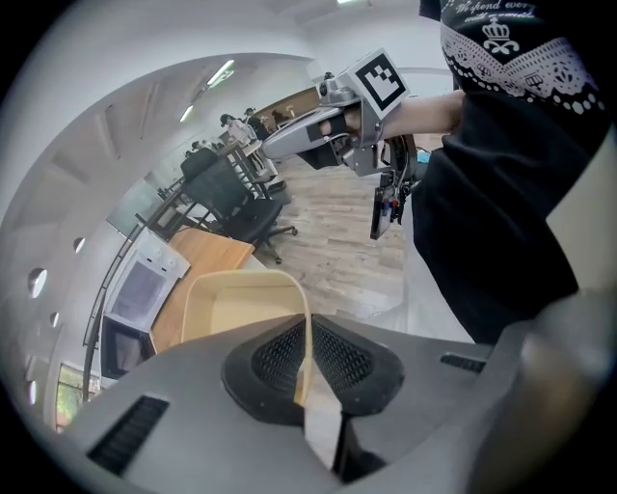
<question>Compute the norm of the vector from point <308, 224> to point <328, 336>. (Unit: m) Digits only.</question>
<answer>1.51</answer>
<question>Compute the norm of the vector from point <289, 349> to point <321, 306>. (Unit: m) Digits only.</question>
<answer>1.02</answer>
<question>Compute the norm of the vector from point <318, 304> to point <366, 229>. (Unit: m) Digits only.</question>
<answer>0.79</answer>
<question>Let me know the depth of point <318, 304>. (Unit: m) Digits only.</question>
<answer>1.04</answer>
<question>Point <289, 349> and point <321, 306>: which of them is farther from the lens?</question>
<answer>point <321, 306></answer>
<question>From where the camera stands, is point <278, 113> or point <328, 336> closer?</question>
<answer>point <328, 336></answer>
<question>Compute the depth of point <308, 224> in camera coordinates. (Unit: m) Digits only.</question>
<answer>1.57</answer>
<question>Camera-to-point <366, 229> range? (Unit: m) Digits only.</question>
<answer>1.28</answer>
